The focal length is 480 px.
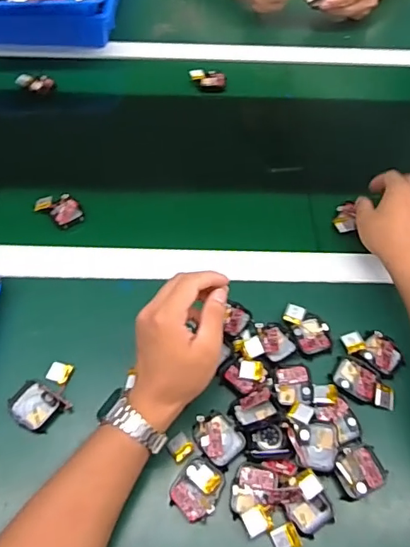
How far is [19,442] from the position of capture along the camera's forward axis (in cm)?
46.2

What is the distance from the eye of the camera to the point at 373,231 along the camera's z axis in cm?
50.8

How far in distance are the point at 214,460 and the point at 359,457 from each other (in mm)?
130

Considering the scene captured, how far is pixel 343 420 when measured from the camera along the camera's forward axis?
0.47 metres

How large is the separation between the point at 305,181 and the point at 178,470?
2.383 feet

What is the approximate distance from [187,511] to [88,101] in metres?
0.66

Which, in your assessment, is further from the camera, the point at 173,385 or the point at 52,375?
the point at 52,375

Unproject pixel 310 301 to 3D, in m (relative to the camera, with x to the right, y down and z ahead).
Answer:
(0.118, 0.030, 0.543)

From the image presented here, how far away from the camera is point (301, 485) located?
1.427 feet

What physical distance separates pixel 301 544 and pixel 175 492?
113 millimetres

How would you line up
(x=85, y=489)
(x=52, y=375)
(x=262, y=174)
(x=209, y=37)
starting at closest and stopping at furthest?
(x=85, y=489) < (x=52, y=375) < (x=209, y=37) < (x=262, y=174)

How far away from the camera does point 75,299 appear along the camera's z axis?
546 millimetres

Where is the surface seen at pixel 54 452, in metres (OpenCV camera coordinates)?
(-0.138, 0.163, 0.464)

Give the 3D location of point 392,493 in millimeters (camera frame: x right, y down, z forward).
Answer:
(166, 194, 444)

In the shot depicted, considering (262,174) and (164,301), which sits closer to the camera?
(164,301)

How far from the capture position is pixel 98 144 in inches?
33.20

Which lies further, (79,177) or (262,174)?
(262,174)

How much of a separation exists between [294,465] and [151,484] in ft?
0.42

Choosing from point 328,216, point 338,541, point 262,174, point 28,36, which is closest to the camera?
point 338,541

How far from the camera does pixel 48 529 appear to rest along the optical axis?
373 millimetres

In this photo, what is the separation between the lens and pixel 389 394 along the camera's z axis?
0.48 m

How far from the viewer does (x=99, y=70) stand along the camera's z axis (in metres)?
0.81

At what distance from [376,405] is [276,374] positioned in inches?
3.94
